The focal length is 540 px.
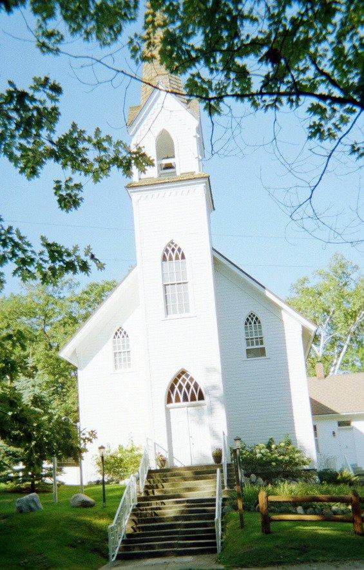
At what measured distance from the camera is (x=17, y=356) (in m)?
20.2

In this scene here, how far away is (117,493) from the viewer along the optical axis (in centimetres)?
1783

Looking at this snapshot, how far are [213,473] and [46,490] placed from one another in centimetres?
913

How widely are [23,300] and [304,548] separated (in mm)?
31157

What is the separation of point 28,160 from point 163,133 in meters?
13.9

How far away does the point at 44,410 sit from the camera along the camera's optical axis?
58.9ft

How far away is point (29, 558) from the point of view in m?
12.1

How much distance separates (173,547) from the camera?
13328 mm

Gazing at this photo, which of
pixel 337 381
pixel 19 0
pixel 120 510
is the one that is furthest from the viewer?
pixel 337 381

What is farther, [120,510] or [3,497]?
[3,497]

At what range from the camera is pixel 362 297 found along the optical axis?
15.5ft

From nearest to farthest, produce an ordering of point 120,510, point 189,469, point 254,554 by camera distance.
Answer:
point 254,554, point 120,510, point 189,469

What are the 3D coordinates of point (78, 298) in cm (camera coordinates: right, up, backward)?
(-741, -97, -3838)

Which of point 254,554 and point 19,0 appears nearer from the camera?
point 19,0

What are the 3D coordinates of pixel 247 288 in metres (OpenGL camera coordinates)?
(2.67, -0.13, -22.05)

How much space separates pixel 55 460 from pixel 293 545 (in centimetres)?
1003

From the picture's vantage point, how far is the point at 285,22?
606cm

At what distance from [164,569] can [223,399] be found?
808 cm

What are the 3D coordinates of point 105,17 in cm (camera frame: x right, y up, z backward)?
(-90, 314, -631)

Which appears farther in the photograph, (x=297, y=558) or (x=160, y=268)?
(x=160, y=268)

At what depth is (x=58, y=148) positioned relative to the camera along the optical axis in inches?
344

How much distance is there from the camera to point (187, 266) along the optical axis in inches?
794

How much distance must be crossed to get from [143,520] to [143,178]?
12.6m
